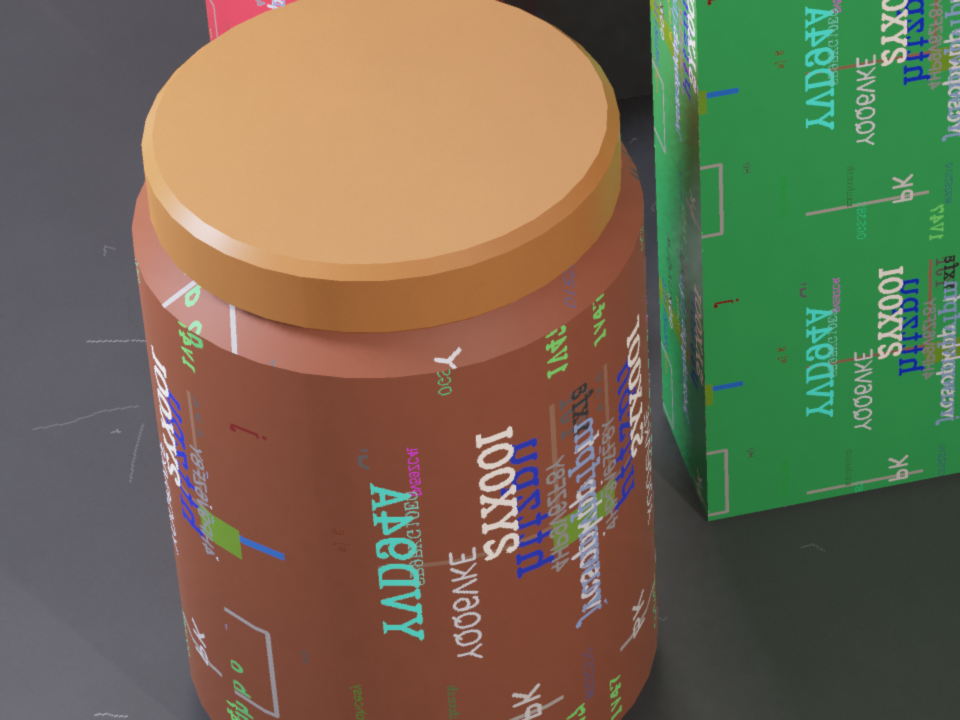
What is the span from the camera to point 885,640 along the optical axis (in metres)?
0.812

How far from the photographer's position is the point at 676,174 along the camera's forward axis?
0.805m

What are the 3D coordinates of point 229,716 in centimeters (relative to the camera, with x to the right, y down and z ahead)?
(-4.6, 6.6, 78.7)

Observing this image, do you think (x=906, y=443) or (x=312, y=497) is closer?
(x=312, y=497)

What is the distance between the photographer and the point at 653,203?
917 mm

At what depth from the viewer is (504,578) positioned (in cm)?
74.6

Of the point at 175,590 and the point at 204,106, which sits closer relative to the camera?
the point at 204,106

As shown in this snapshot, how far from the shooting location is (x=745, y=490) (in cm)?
83.6

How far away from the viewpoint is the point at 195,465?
2.452ft

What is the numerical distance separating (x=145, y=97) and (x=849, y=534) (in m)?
0.212

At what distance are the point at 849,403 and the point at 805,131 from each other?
69 millimetres

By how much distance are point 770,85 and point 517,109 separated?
0.062 meters

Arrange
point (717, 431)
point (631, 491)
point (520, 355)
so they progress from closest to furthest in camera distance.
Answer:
point (520, 355) < point (631, 491) < point (717, 431)

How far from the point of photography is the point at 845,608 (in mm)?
819

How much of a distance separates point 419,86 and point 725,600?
0.139 metres

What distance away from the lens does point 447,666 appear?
75.5 cm

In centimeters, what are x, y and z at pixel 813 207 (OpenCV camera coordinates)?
(6.2, -2.8, 79.4)
